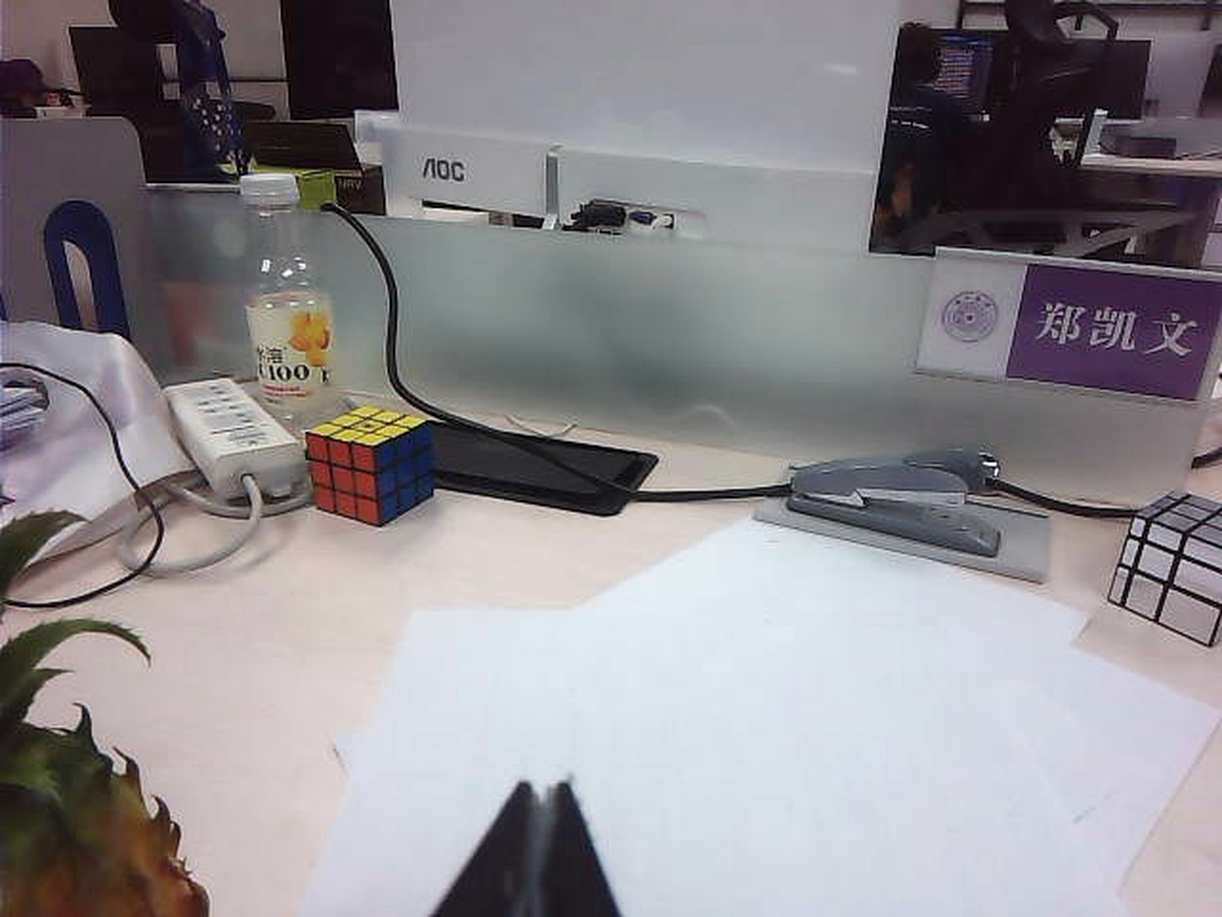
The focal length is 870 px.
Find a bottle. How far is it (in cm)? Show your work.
Position in the image: (291, 323)
Endpoints: (276, 173), (300, 428)
Apparent span = √((300 − 276)² + (428 − 173)²) = 256 px
Physical span ≈ 19.6 cm
Distance from the camera = focal length × physical span ÷ apparent span = 870 × 19.6 ÷ 256 = 66.6 cm
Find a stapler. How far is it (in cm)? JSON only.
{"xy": [898, 495], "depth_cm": 56.8}
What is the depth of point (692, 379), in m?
0.71
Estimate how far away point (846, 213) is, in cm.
73.7
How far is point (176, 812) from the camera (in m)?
0.35
